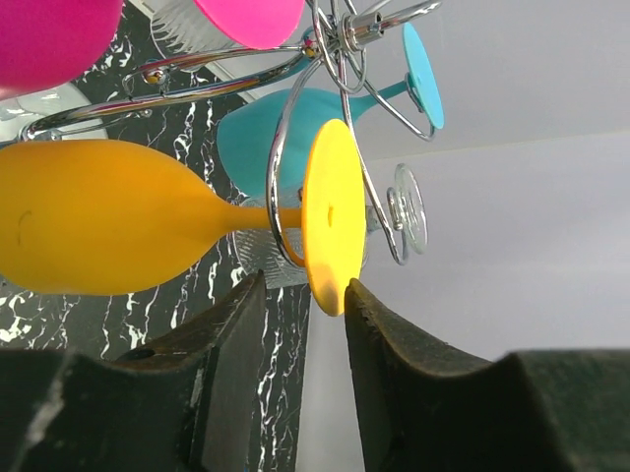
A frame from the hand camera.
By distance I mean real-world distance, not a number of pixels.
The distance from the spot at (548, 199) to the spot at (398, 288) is 12.2 inches.
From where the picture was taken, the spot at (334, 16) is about 7.5 inches away.
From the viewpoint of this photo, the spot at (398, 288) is 29.8 inches away.
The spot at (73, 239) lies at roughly 6.4 inches from the camera.
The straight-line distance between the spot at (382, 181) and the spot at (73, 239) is 29.5 inches.
